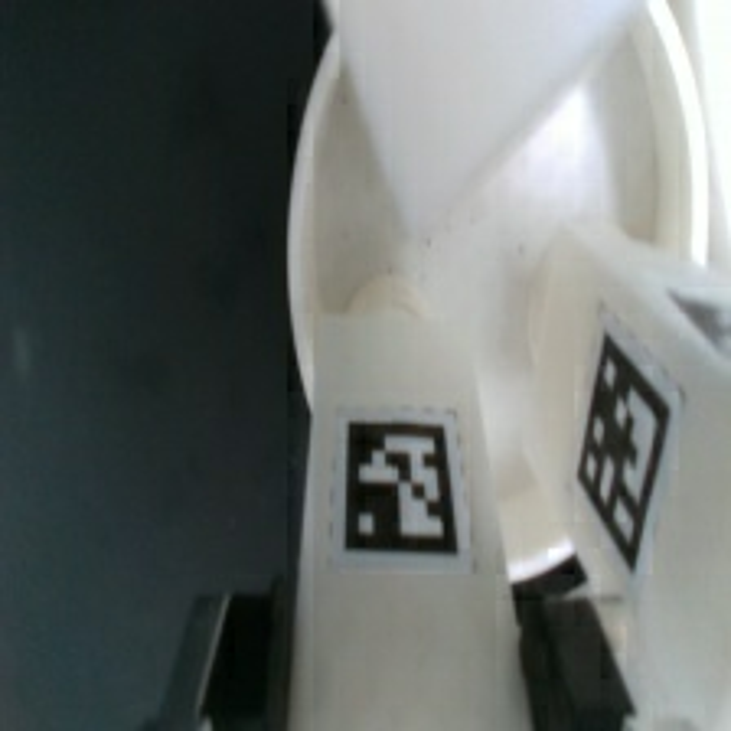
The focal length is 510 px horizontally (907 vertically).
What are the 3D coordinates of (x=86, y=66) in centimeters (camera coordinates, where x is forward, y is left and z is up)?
(15.6, 8.6, 5.0)

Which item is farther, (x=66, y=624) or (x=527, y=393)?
(x=66, y=624)

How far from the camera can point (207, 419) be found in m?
0.180

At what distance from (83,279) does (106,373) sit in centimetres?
2.0

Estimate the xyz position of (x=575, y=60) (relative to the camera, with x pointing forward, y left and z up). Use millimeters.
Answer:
(63, -25, 21)

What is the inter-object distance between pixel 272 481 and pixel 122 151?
0.077 meters

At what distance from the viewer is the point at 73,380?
18.0 centimetres

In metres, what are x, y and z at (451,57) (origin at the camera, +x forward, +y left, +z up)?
(0.064, -0.010, 0.021)

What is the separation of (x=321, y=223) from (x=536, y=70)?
9.5 cm

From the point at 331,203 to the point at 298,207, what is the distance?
0.020m

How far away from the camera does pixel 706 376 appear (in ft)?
0.271

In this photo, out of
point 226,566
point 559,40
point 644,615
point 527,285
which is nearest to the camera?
point 559,40

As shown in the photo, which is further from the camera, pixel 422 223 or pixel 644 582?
pixel 644 582

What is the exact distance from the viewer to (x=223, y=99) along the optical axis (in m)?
0.156

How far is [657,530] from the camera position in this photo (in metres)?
0.094

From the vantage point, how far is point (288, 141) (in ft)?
0.516

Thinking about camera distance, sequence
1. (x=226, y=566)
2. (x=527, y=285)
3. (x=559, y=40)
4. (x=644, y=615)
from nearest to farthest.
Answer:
(x=559, y=40) < (x=644, y=615) < (x=527, y=285) < (x=226, y=566)

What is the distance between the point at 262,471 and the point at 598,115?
0.124 metres

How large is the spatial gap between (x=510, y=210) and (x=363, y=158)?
4.3cm

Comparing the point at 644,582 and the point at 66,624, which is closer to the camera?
the point at 644,582

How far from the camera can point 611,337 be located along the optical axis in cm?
10.7

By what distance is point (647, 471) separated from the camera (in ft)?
0.315

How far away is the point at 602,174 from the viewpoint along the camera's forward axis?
143 millimetres
